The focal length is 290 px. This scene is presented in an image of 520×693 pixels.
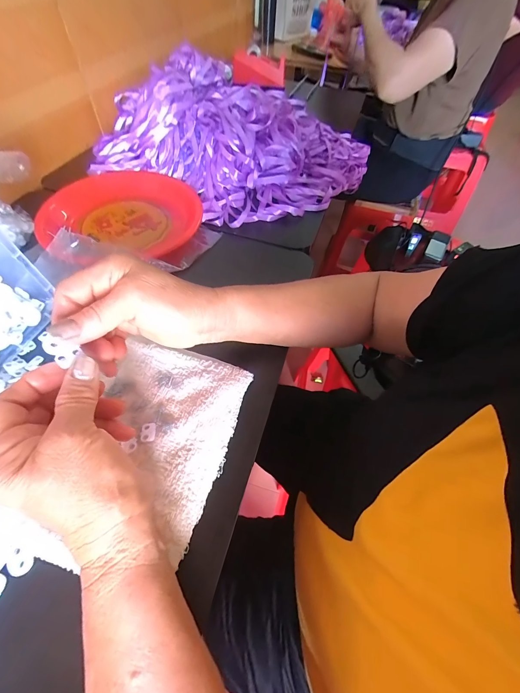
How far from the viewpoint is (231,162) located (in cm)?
47.2

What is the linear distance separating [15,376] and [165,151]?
416 mm

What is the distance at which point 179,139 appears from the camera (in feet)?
1.609

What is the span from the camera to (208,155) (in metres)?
0.484

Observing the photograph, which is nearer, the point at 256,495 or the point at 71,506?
the point at 71,506

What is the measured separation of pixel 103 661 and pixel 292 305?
272 millimetres

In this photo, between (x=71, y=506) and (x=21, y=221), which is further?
(x=21, y=221)

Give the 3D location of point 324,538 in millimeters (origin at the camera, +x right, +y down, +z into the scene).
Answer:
(60, 177, 266)

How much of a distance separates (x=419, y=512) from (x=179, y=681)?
167mm

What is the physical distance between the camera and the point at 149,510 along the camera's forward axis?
18.4cm

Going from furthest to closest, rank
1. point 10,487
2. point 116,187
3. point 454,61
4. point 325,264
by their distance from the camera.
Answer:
1. point 325,264
2. point 454,61
3. point 116,187
4. point 10,487

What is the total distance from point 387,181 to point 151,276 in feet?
3.649

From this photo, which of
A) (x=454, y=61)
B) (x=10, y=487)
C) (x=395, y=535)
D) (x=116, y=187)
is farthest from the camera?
(x=454, y=61)

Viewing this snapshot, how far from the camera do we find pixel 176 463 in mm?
249

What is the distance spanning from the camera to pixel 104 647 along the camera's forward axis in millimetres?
148

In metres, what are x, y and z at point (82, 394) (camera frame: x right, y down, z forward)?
(-0.118, 0.032, 0.194)

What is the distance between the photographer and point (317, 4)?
3.585ft

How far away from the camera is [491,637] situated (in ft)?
0.445

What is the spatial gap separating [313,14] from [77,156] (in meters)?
1.268

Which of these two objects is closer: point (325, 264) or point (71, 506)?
point (71, 506)

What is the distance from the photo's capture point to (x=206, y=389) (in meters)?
0.287

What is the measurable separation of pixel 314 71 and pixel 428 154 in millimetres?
623

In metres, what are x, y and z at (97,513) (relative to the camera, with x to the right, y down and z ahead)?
(-0.090, 0.093, 0.162)
